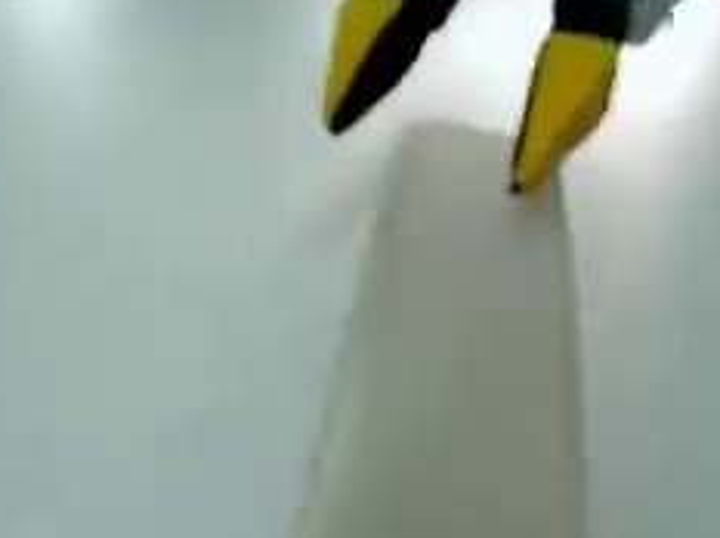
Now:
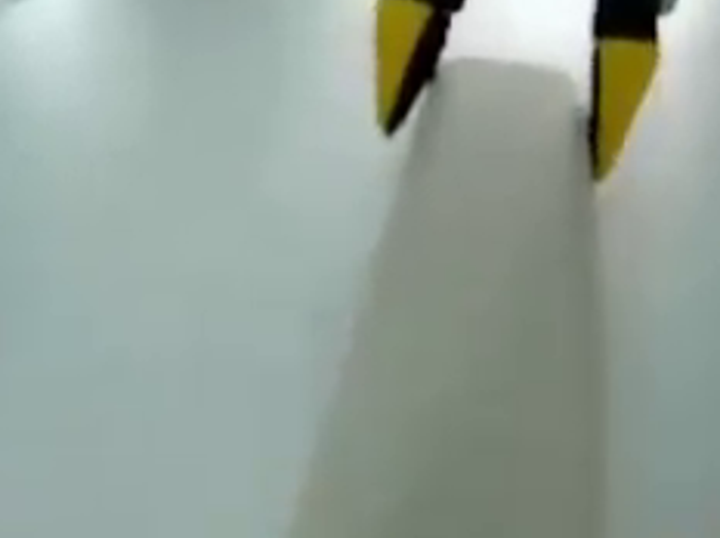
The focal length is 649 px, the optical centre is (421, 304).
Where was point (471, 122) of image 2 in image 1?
[414, 159]
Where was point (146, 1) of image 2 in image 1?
[133, 2]
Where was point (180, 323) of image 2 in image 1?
[99, 332]
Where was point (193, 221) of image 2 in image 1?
[130, 230]
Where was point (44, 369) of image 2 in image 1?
out of view
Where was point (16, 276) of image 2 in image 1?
out of view
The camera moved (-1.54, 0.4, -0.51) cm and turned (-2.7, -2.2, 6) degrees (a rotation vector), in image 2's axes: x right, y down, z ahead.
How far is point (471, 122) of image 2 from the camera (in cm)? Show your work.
Match in image 1: (414, 159)
Lens distortion: small
With the camera's turn undone = (414, 159) rotated by (2.7, 2.2, -6) degrees = (422, 127)
Shift in x = 422 - 471 = -49 px
Pixels from centre = 422 - 421 = 1 px
Depth = (focal length * move right - pixels from centre * move ahead) / shift = (649 * (-1.54) - 1 * (-0.51)) / (-49) = (-999.46 - (-0.51)) / (-49) = -998.95 / (-49) = 20.4 cm
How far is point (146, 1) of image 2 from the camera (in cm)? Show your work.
Match in image 1: (133, 2)
Lens distortion: too large to triangulate
Estimated depth ~ 37.4 cm
